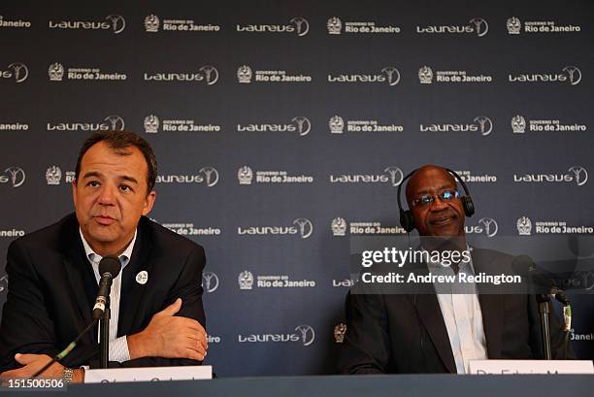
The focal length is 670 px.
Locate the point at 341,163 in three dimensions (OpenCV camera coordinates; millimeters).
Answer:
(285, -226, 4309)

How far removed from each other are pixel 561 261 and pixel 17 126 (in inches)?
129

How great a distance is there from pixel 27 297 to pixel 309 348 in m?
1.93

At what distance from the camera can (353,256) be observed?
8.71 ft

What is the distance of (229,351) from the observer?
4094 mm

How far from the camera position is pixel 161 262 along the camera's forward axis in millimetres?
2852

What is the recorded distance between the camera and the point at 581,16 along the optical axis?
4.57m

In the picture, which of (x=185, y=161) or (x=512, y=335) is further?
(x=185, y=161)

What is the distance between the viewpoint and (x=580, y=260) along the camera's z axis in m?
3.09

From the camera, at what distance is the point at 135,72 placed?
433 cm

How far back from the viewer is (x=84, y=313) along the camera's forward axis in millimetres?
2684

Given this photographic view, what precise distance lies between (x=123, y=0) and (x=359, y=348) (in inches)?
110

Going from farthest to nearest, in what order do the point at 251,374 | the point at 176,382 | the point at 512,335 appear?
the point at 251,374
the point at 512,335
the point at 176,382

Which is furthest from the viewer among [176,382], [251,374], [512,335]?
[251,374]

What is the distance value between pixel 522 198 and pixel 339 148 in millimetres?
1238

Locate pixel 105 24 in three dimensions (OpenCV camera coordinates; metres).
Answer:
(-1.25, -1.14, 4.36)

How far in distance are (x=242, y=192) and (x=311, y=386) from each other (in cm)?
306

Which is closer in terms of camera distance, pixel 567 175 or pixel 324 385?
pixel 324 385

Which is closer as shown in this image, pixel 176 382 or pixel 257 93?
pixel 176 382

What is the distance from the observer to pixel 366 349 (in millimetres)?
2992

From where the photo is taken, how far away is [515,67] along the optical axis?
4492 millimetres

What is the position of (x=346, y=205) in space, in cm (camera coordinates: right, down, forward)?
(32, 4, 426)

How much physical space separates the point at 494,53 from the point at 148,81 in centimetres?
231
